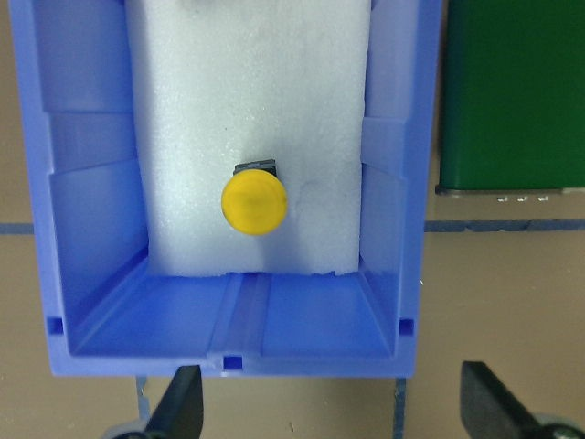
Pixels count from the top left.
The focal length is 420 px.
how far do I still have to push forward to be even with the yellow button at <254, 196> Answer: 96 mm
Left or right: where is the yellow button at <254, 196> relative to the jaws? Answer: left
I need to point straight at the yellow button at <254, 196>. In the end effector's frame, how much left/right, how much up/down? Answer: 37 mm to the left, 62 mm up
